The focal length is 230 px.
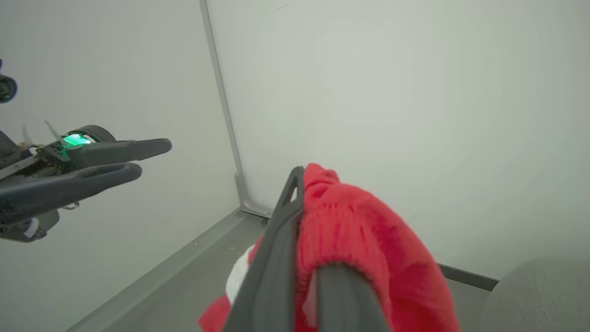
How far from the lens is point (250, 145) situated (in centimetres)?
105.8

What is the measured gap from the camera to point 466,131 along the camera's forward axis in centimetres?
56.9

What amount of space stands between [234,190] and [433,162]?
34.31 inches

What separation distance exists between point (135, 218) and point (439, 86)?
1.012 m

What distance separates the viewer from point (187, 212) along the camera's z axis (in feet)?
3.115

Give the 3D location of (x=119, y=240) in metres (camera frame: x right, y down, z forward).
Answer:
(-0.589, 0.192, 0.750)

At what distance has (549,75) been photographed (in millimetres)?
444

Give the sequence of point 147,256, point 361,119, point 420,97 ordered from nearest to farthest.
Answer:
point 420,97, point 361,119, point 147,256

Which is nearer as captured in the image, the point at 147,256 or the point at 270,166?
the point at 147,256

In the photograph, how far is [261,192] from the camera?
1127 mm

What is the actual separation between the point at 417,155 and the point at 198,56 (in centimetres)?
89.9

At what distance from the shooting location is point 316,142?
33.28 inches

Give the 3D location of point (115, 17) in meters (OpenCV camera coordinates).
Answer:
(-0.545, -0.501, 0.666)

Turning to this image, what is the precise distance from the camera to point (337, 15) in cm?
63.6

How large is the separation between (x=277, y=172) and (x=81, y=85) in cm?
69.6

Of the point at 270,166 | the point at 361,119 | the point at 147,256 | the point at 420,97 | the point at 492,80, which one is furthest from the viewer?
the point at 270,166

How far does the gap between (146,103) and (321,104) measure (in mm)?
603

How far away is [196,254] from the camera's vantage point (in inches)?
39.55

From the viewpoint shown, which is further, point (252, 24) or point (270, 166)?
point (270, 166)

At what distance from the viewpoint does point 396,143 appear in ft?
2.236

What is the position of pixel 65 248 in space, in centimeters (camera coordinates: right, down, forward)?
(-66.8, 19.2, 63.9)

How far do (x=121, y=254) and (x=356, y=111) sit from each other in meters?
0.911

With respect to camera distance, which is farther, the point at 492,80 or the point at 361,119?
the point at 361,119
